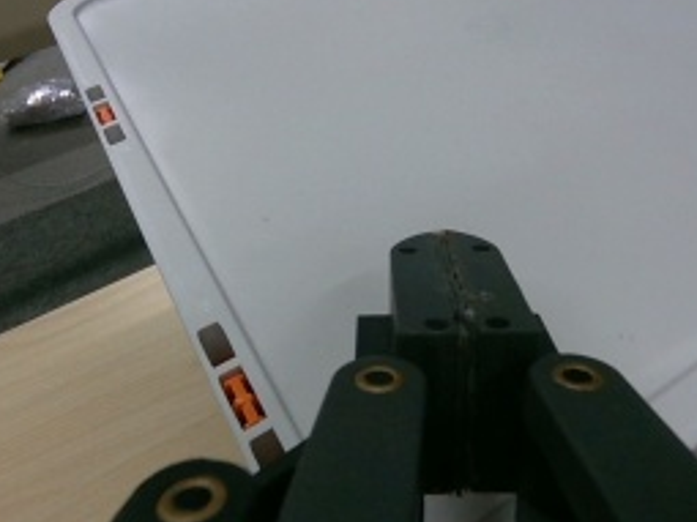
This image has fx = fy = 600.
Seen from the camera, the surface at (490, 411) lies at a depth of 0.077 m.
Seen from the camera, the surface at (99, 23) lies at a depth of 0.229 m.
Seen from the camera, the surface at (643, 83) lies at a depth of 0.158 m.
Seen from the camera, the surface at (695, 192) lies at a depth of 0.127 m.
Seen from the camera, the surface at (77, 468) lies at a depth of 0.291 m.
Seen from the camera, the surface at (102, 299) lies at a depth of 0.361 m.
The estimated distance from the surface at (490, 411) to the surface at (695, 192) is 0.085 m.
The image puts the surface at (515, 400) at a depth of 0.077 m.
